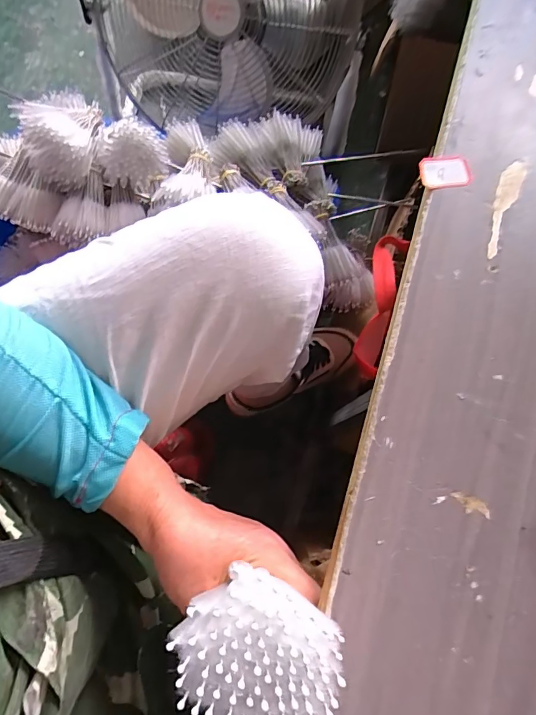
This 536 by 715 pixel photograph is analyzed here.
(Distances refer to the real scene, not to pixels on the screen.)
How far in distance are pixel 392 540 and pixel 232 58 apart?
85.7cm

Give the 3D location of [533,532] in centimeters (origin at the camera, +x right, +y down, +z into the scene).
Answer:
(15.6, 10.3, 25.4)

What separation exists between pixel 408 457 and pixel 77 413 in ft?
0.668

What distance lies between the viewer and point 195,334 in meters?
0.276

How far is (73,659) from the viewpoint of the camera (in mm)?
276

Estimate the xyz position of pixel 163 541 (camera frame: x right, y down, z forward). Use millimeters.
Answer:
(-64, 112, 265)

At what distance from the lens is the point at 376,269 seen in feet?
2.174

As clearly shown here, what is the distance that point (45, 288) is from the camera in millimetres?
295

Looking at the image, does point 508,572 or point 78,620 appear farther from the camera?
point 78,620

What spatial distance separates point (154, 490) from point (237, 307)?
0.127 m

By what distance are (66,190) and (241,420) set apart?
19.82 inches

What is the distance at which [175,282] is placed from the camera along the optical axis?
0.264 m

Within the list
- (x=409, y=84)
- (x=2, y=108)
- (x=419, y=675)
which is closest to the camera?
(x=419, y=675)

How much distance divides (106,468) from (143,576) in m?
0.143

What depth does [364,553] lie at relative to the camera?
0.815 feet

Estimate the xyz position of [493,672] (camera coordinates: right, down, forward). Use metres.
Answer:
(0.124, 0.173, 0.238)

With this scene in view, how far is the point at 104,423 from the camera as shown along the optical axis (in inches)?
10.47

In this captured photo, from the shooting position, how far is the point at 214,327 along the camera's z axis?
0.277 meters

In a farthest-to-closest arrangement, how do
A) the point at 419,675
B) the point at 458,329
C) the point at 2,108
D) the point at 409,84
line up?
the point at 2,108, the point at 409,84, the point at 458,329, the point at 419,675

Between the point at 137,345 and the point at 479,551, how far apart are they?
0.240 meters

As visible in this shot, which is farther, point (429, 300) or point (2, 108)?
point (2, 108)

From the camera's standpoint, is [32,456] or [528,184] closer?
[32,456]

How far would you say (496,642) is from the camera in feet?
0.790
